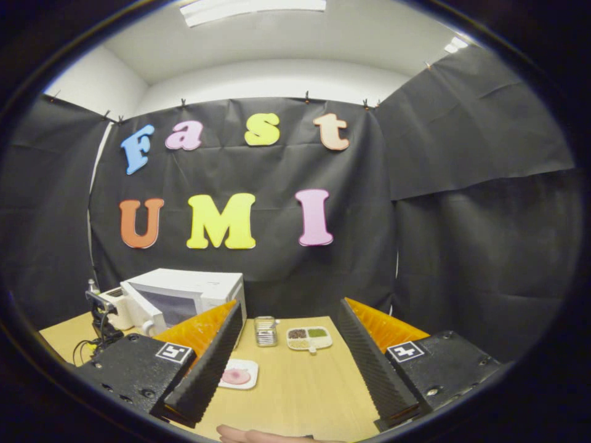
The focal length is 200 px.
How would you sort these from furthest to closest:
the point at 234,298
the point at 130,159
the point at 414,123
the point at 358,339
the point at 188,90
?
the point at 188,90, the point at 130,159, the point at 414,123, the point at 234,298, the point at 358,339

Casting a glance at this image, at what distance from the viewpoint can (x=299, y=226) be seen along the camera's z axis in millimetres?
916

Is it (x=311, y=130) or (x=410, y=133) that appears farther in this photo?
(x=311, y=130)

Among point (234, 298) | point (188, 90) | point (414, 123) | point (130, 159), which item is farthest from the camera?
point (188, 90)

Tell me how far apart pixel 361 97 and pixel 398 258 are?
120.2 centimetres

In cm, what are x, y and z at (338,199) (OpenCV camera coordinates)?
(20.9, -12.4, 94.1)

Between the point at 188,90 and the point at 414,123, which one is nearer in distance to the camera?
the point at 414,123

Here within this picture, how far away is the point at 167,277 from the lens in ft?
2.04

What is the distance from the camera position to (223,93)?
37.25 inches

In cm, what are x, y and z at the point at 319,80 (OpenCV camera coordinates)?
(19.5, -115.1, 107.2)

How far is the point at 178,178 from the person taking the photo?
876 millimetres

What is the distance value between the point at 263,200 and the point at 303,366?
31.40 inches

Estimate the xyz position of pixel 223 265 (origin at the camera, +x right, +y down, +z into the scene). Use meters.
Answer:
(-0.336, 0.236, 0.868)

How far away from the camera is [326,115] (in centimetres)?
99.5

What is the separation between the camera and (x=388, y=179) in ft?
3.21

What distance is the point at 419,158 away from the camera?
0.74 meters

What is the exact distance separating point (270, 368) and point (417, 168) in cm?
104.8

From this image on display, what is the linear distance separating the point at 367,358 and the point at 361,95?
1543 millimetres

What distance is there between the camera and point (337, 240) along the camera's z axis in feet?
3.10

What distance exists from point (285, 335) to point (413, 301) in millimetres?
634

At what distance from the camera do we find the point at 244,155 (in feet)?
3.05

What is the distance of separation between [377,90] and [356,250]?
135.7 cm
